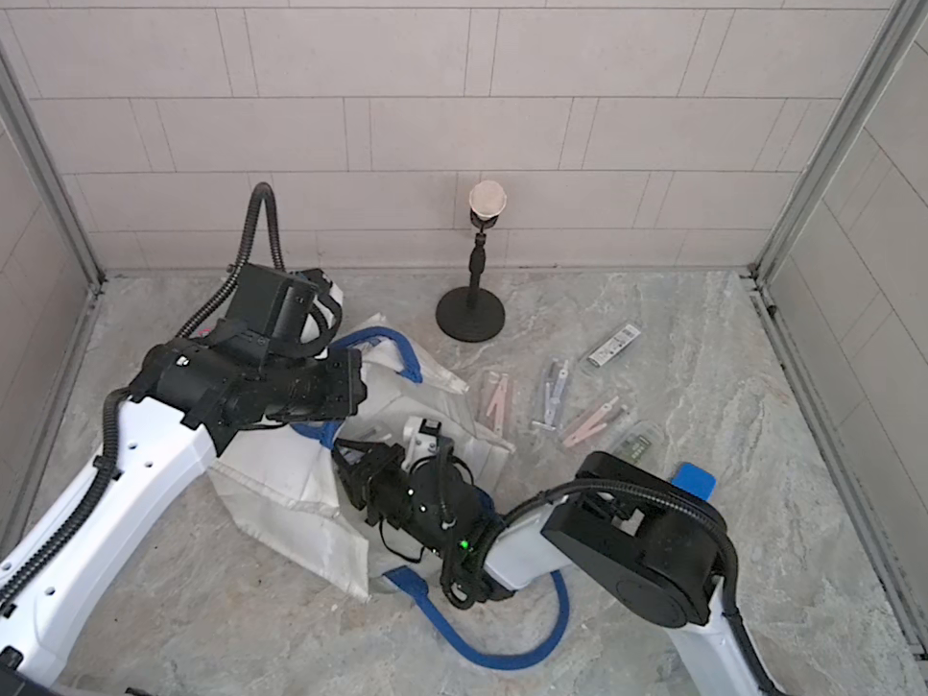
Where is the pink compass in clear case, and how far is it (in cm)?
(587, 428), 101.6 cm
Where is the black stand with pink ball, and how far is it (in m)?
(473, 312), 1.152 m
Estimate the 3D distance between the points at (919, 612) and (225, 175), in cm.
113.3
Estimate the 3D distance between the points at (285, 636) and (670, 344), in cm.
72.2
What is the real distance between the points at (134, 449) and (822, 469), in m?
0.928
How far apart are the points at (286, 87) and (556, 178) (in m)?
0.438
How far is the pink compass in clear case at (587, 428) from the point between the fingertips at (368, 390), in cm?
40.5
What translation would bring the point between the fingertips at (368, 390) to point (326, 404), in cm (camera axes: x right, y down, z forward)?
-3.4, 0.5, -9.5
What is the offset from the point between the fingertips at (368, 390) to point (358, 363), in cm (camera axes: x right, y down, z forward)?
-0.5, -3.3, -9.5
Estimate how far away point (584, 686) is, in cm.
80.7
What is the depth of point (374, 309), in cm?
117.2
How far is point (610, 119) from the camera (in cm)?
104.2
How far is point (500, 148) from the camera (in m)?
1.084
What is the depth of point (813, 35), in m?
0.948
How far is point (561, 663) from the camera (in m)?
0.820
